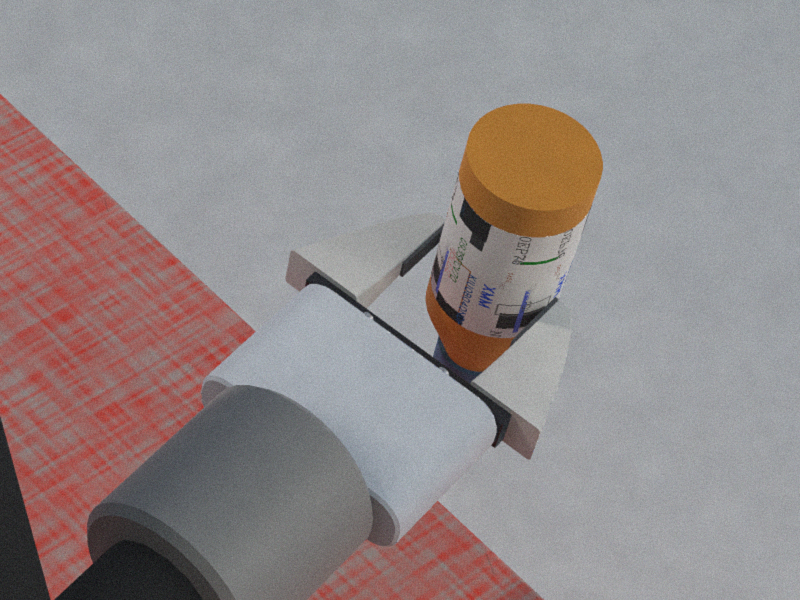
depth reading for point (x=146, y=535) (millimetres): 784
depth reading for the bottle at (x=509, y=231) (millimetres): 853
point (x=84, y=227) depth (millimetres): 1103
point (x=201, y=475) z distance from camera (millimetres): 791
camera depth of point (x=682, y=372) (millimetres): 2118
Distance (point (x=146, y=535), the bottle at (x=509, y=231)) (millimetres): 169
point (x=421, y=313) rearward offset from point (x=0, y=99) (millimetres): 1003
depth reading for point (x=549, y=296) (millimetres): 891
